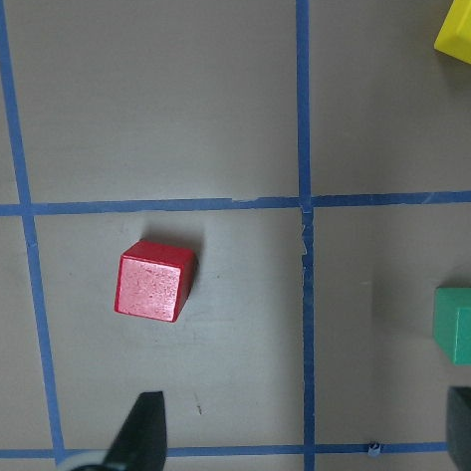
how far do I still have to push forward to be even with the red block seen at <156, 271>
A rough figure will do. About 19 cm
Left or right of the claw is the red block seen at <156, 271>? Left
